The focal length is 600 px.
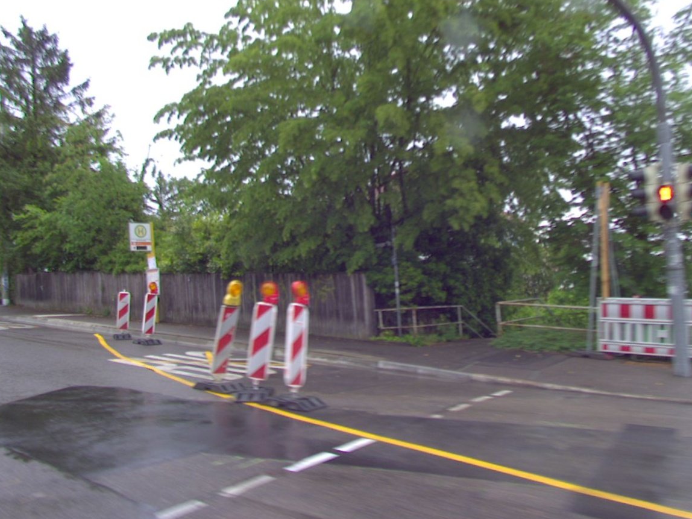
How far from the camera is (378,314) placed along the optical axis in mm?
14721

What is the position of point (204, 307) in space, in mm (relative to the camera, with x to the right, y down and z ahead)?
(-4518, 1501, 19365)

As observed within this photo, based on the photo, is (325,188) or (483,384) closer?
(483,384)

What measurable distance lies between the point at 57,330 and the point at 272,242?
362 inches

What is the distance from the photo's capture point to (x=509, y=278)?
18.0m

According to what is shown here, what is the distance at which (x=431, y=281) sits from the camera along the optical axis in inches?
609

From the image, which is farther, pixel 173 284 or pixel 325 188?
pixel 173 284

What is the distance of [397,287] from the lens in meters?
14.2

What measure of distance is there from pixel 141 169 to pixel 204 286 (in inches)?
261

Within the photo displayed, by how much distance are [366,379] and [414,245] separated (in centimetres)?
430

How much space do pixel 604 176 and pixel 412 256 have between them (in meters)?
4.76

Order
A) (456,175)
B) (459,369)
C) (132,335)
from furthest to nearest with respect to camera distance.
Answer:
(132,335)
(456,175)
(459,369)

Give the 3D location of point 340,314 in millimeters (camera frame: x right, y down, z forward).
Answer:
(-116, 1353, 15111)

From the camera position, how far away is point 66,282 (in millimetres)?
26658

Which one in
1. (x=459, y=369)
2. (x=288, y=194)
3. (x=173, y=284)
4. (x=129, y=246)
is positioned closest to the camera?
(x=459, y=369)

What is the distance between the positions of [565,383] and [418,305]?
22.2 feet

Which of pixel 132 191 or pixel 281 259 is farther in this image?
pixel 132 191

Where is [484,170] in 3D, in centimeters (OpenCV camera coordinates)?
(385, -239, 1665)

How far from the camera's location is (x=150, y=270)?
20811mm

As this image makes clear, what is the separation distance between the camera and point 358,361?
11519 millimetres

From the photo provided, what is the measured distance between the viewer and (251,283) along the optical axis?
1772 cm

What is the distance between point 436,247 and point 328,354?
5625 millimetres

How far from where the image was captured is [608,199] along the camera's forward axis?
40.9ft
